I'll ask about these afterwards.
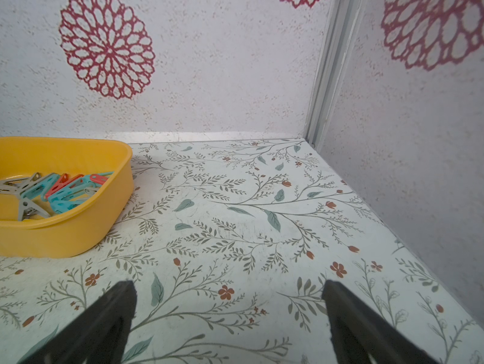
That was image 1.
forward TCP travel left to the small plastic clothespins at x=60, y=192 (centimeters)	19.5
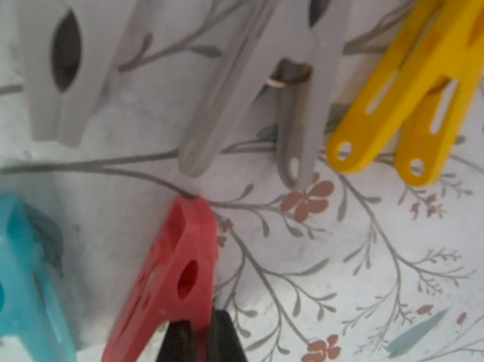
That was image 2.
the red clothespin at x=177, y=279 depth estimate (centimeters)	7.6
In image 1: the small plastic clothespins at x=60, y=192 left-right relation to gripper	left
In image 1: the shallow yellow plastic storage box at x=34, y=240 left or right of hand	left
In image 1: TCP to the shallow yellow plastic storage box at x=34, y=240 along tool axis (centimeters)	9.1
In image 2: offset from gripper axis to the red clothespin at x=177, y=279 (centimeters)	left: 0.6, up: 2.8
